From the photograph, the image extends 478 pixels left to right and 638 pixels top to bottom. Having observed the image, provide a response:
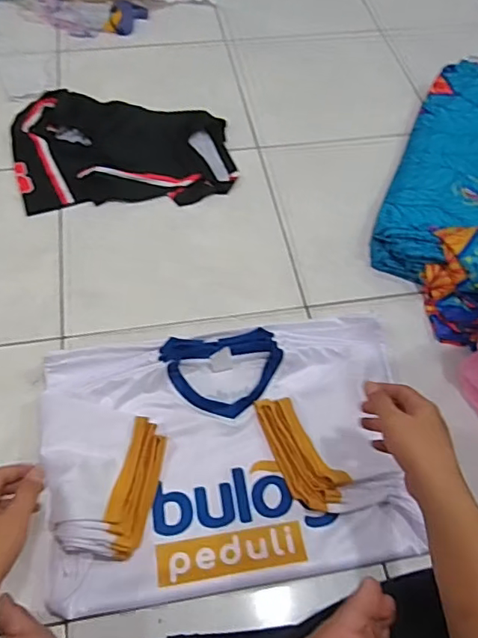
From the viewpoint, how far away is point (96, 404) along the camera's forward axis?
2.496 feet

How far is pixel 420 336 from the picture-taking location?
0.869m

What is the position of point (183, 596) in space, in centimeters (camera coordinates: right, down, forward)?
(-6.8, 33.9, 65.0)

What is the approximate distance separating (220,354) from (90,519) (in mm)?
276

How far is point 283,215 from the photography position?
1.006 metres

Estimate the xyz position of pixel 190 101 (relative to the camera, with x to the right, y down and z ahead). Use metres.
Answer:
(-0.106, -0.471, 1.168)

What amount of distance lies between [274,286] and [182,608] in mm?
511

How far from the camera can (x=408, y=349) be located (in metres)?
0.868

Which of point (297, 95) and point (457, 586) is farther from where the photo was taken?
point (297, 95)

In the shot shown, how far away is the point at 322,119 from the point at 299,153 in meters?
0.127

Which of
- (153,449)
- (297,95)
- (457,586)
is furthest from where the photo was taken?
(297,95)

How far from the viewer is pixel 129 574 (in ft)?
2.134

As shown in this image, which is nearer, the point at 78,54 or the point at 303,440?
the point at 303,440

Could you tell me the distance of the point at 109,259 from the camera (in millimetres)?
939

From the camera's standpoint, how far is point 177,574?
25.89 inches

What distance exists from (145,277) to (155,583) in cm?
49.0

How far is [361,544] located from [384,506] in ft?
0.188

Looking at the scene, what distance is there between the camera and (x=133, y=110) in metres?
1.115

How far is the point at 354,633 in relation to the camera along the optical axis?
485mm

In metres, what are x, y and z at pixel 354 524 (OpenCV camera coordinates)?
(0.153, 0.272, 0.709)

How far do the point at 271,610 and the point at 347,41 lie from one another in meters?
1.288

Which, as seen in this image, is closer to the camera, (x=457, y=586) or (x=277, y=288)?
(x=457, y=586)

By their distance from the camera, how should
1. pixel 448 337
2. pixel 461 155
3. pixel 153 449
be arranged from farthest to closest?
1. pixel 461 155
2. pixel 448 337
3. pixel 153 449
